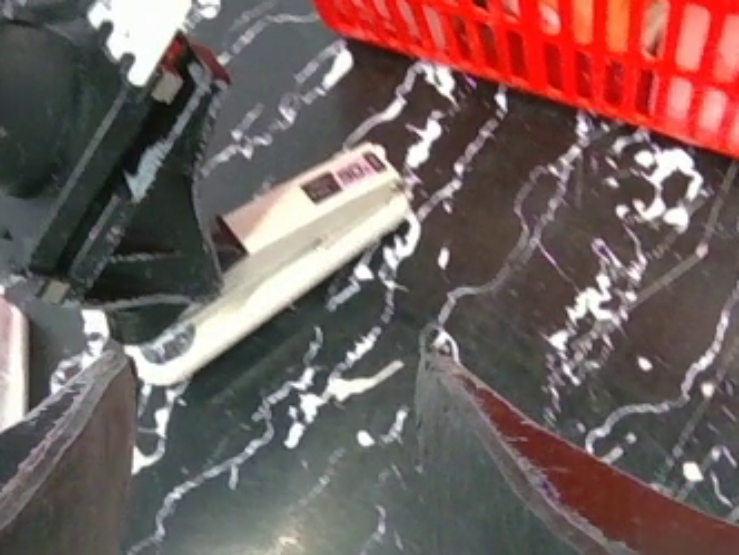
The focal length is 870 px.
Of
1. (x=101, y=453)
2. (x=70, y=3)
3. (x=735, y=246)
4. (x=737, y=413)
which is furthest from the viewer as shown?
(x=735, y=246)

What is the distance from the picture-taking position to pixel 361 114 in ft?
1.545

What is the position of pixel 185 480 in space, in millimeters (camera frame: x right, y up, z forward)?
(-86, -94, 401)

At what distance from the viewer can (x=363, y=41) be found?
49.1 cm

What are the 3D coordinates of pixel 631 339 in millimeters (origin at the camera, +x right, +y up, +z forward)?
(114, -27, 396)

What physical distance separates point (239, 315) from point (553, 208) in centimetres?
15.9

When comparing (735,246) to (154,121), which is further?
(735,246)

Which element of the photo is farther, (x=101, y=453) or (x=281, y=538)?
(x=281, y=538)

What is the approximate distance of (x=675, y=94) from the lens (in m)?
0.393

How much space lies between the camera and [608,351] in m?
0.395

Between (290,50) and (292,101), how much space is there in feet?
0.120

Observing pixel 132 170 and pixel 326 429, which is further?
pixel 326 429

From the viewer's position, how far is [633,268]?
410mm

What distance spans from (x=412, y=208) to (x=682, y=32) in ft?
0.488

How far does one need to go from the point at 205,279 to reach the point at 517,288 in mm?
150

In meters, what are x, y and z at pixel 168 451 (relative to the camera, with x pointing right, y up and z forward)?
(-0.096, -0.083, 0.408)

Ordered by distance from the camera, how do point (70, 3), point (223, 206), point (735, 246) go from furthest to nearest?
1. point (223, 206)
2. point (735, 246)
3. point (70, 3)

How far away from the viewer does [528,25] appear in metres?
0.390

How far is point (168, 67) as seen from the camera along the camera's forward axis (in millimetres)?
258

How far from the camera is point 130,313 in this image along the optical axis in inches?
13.88

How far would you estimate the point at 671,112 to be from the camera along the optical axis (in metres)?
0.408

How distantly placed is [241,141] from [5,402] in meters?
0.185

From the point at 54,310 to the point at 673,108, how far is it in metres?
0.321
